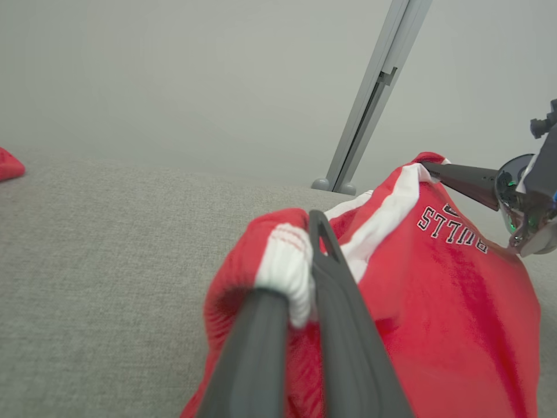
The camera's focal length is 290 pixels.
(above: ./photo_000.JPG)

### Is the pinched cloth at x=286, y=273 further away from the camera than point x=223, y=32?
Nope

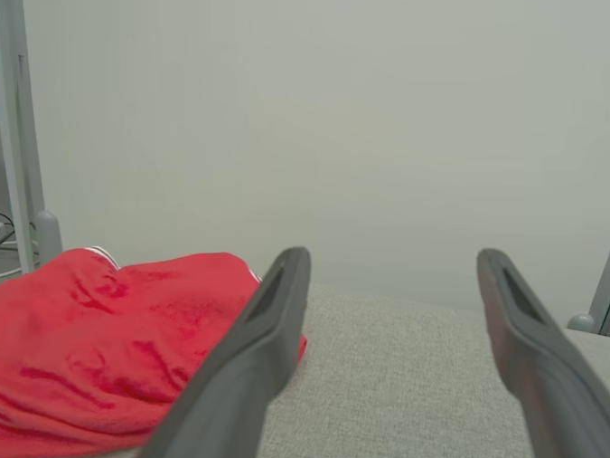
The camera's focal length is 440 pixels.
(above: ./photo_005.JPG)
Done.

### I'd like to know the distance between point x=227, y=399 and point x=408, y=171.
62.2 cm

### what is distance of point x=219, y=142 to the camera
74.6 cm

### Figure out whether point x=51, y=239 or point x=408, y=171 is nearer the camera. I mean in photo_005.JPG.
Point x=408, y=171

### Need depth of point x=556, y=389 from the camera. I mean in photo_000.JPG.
16.8 cm

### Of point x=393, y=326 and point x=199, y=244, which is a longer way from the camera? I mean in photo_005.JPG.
Point x=199, y=244

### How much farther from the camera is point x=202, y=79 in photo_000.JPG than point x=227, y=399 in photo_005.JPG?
42.9 cm

